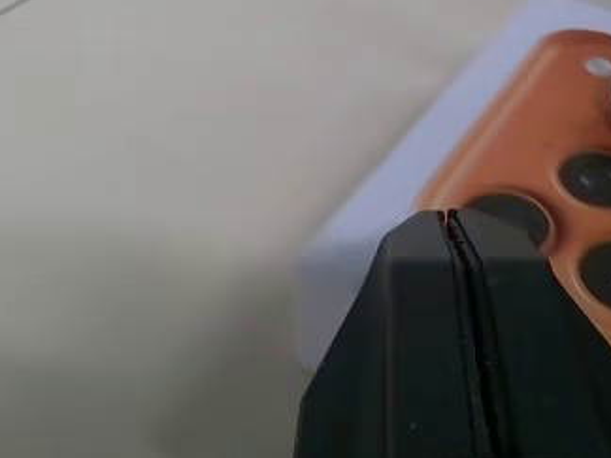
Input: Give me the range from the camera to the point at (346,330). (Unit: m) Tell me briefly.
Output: Roughly 0.073 meters from the viewpoint.
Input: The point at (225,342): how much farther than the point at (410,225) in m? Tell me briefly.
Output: Roughly 0.033 meters farther from the camera.
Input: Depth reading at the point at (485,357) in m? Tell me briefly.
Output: The depth is 0.066 meters.
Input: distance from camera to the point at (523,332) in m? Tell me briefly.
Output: 0.068 meters, roughly.
